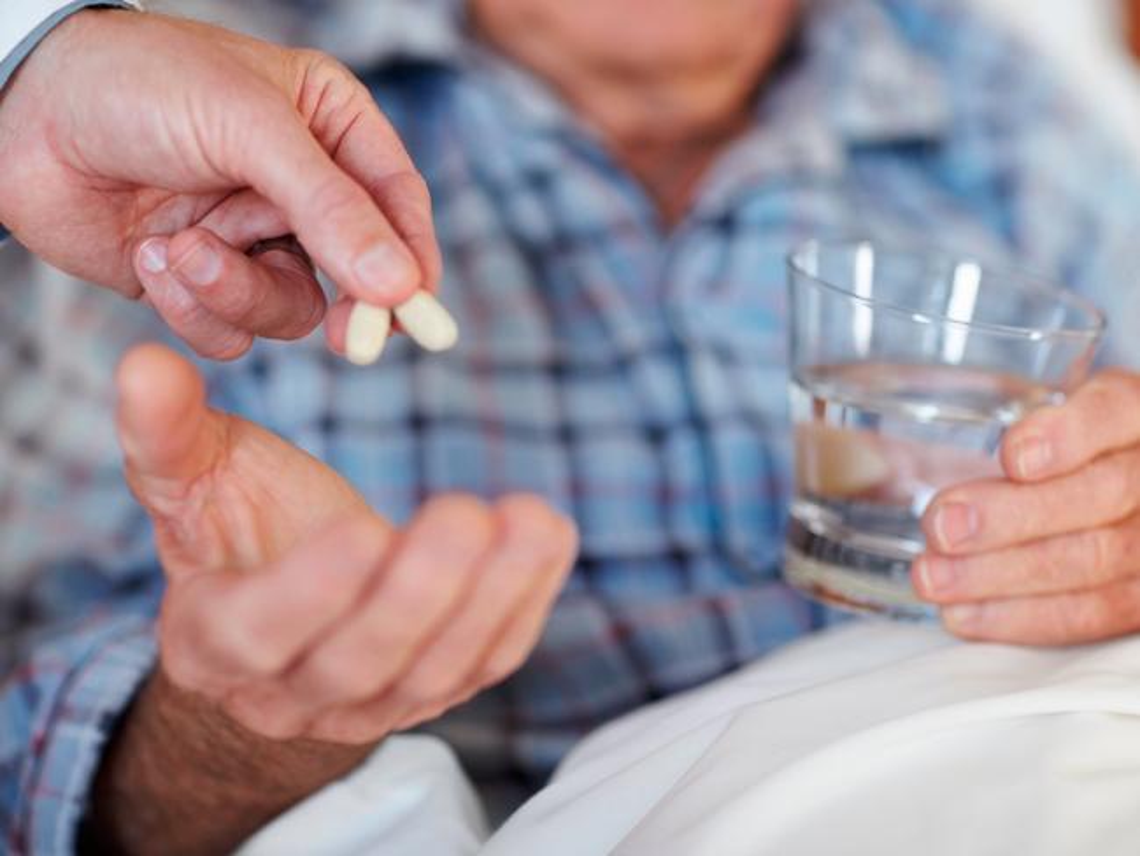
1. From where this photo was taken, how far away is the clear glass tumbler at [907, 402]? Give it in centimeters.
58.2 cm
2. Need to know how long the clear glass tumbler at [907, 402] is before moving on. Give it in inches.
3.9 in
